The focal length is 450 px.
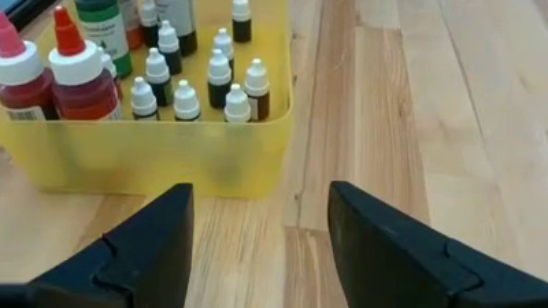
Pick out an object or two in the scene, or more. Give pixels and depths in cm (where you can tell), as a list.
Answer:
- food coloring bottles (170, 49)
- yellow bin (180, 156): 25.1 cm

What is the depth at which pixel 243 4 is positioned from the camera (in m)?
0.399

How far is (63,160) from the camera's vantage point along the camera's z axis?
0.254m

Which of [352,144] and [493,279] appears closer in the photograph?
[493,279]

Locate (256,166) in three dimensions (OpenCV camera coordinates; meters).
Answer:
(-0.011, 0.007, 0.256)

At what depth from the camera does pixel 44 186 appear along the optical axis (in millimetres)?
277

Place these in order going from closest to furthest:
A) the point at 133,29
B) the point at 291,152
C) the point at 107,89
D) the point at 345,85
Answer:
the point at 107,89 < the point at 291,152 < the point at 345,85 < the point at 133,29

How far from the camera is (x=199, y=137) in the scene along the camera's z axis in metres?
0.238

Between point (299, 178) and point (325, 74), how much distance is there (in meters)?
0.127

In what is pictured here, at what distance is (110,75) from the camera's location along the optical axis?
0.245 m

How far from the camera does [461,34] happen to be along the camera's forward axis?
437 mm

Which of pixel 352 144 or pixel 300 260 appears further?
pixel 352 144

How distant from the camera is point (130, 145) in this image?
244mm

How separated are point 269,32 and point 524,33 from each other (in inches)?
9.44

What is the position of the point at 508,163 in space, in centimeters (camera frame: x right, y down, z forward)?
(15.3, 0.6, 31.0)

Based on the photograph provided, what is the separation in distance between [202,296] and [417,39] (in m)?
0.321

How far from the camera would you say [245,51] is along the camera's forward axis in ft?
1.356

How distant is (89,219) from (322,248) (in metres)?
0.142
